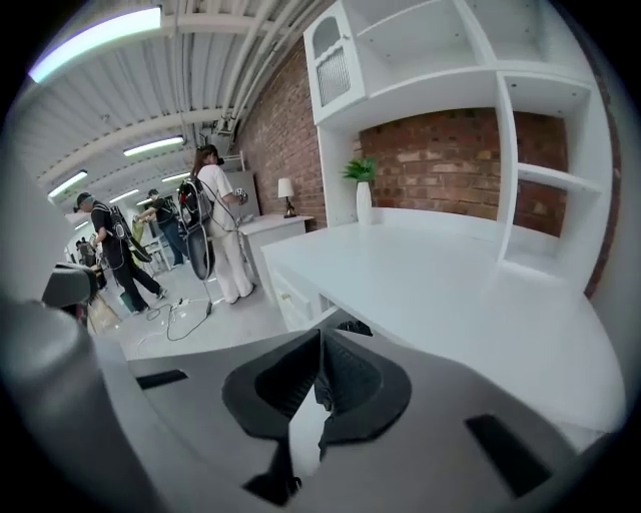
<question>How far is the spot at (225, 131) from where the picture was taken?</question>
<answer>That's 2.154 meters.</answer>
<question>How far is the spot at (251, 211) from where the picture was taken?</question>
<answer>That's 2.372 meters.</answer>
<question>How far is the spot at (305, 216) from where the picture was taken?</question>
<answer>That's 1.413 meters.</answer>
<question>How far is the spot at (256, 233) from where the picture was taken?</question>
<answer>That's 1.101 meters.</answer>
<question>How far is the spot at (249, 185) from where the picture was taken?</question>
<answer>That's 2.256 meters.</answer>
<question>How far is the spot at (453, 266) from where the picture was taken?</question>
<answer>That's 0.305 meters.</answer>
